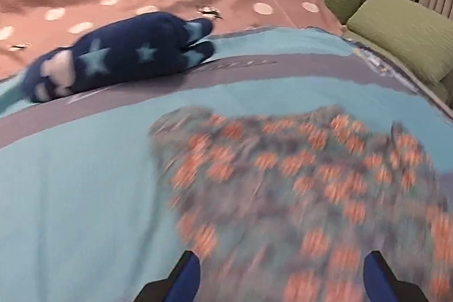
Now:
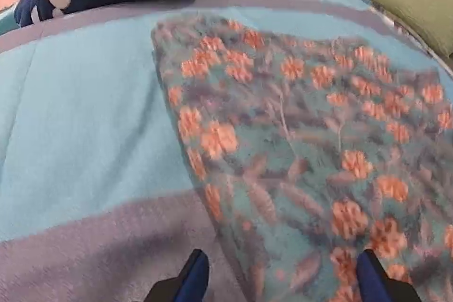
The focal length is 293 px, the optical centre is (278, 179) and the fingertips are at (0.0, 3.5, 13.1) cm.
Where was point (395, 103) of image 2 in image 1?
[354, 183]
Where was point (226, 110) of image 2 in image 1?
[215, 213]
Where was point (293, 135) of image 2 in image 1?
[259, 228]
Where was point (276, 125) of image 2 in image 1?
[247, 220]
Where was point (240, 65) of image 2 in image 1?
[222, 162]
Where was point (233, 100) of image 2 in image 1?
[217, 199]
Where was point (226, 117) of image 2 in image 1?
[214, 221]
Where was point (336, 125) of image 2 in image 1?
[299, 212]
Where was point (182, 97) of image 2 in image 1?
[181, 201]
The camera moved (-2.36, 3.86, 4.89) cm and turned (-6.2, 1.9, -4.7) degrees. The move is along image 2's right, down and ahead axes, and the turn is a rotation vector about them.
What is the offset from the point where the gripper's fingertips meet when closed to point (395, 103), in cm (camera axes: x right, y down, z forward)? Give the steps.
In image 1: (354, 183)
Lens distortion: too large to triangulate
Depth ~ 20.9 cm
Right of the camera ~ 9.1 cm
Down from the camera ~ -5.9 cm
From the fingertips = (right, down, depth) - fingertips = (9.1, -5.9, 20.9) - (0.0, 3.5, 13.1) = (9.1, -9.4, 7.8) cm
Would closing now pinch that exact spot? no
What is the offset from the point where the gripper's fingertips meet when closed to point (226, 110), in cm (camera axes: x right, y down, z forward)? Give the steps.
In image 1: (215, 213)
Lens distortion: small
With the camera's turn undone = (215, 213) rotated by (6.2, -1.9, 4.7) degrees = (204, 176)
Disparity in y = 176 - 110 = 66 px
Pixels from centre = 176 - 179 = -3 px
Depth = (focal length * move down - pixels from centre * move ahead) / disparity = (293 * 3.86 - (-3) * 4.89) / 66 = (1130.98 - (-14.67)) / 66 = 1145.65 / 66 = 17.4 cm
Right of the camera = (x - centre x) * depth / focal length = (226 - 278) * 17.4 / 293 = -3.1 cm
Down from the camera = (y - centre y) * depth / focal length = (110 - 179) * 17.4 / 293 = -4.1 cm
From the fingertips = (right, down, depth) - fingertips = (-3.1, -4.1, 17.4) - (0.0, 3.5, 13.1) = (-3.1, -7.6, 4.3) cm
Would closing now pinch that exact spot? no
